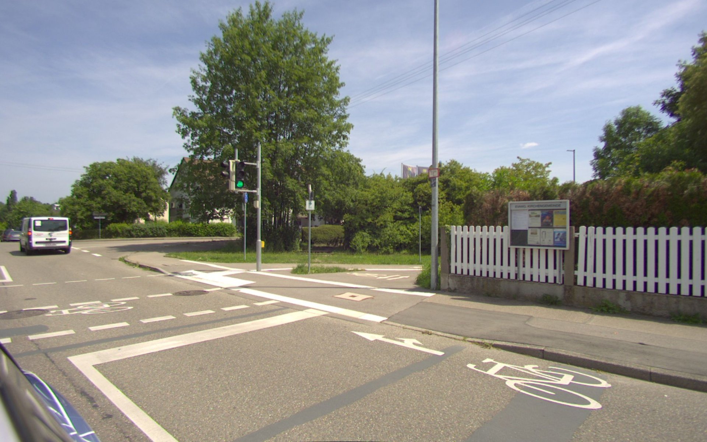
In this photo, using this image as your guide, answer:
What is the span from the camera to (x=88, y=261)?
16861 mm

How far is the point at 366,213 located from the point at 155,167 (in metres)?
46.5

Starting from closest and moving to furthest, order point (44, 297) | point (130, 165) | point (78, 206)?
point (44, 297)
point (78, 206)
point (130, 165)

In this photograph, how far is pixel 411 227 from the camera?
23.2 metres

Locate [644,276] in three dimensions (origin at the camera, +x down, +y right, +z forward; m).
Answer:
(0.87, 4.67, 5.79)

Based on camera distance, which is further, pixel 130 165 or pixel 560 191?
pixel 130 165

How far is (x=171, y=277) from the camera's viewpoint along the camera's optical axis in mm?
11283

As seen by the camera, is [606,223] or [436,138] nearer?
[606,223]

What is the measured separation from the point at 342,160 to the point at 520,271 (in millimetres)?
20019

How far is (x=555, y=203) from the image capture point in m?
6.50

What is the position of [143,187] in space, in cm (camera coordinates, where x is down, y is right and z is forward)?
(-387, -2508, 4497)

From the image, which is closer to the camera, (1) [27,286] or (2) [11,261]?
(1) [27,286]

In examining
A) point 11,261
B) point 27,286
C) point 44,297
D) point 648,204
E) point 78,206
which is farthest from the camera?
point 78,206

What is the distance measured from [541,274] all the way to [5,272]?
1621cm

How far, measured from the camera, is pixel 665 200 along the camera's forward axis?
5854 mm

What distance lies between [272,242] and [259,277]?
12.4m

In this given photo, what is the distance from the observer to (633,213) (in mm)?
6101

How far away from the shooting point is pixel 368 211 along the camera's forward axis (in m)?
25.4

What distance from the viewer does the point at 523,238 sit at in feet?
22.7

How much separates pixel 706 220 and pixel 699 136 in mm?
10477

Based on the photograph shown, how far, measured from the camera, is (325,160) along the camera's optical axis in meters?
24.3

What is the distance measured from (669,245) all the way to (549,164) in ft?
78.8

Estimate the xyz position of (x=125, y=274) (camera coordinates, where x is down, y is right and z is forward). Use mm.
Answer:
(1755, -7264, 11984)
